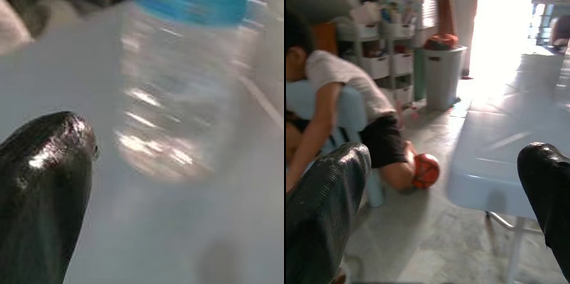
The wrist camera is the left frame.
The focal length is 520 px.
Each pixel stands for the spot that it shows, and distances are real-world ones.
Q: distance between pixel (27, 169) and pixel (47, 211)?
0.7 cm

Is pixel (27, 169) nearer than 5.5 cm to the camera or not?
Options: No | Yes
No

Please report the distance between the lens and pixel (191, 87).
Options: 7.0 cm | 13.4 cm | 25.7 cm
25.7 cm

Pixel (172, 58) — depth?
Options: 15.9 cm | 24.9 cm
24.9 cm

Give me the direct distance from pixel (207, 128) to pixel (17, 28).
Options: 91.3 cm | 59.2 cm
91.3 cm

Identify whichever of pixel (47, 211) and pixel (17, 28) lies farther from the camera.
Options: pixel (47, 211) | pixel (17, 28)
pixel (17, 28)

